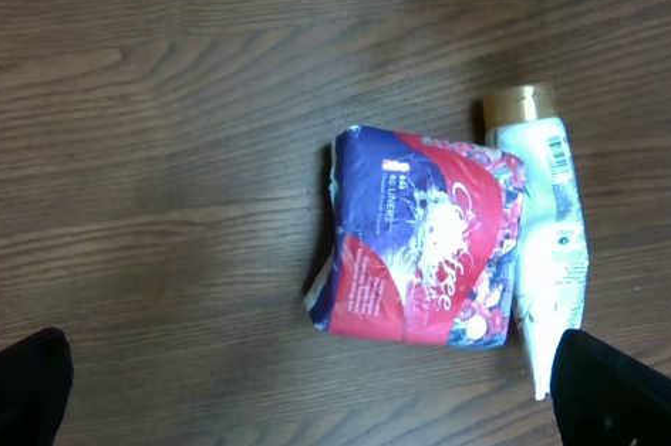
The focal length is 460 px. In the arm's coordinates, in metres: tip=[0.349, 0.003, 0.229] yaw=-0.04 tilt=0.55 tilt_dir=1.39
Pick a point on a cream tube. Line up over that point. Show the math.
Cream tube: at (526, 134)
Where the gripper would land: (275, 268)
Offset right in the picture ≈ 0.166 m
Offset up in the picture ≈ 0.093 m
Picture right, in the arm's axes = (cos(yaw), sin(yaw)) = (cos(-0.04), sin(-0.04)) = (0.999, -0.040)
Picture up, in the arm's axes = (-sin(yaw), cos(yaw)) = (0.040, 0.999)
Move = offset right × picture right + offset up × picture up = 0.166 × (0.999, -0.040) + 0.093 × (0.040, 0.999) = (0.170, 0.086) m
New position = tip + move = (0.349, 0.003) + (0.170, 0.086) = (0.519, 0.089) m
Length of the move = √(0.170² + 0.086²) = 0.191 m
Already lined up (within 0.02 m)? 0.191 ≥ 0.02, so no
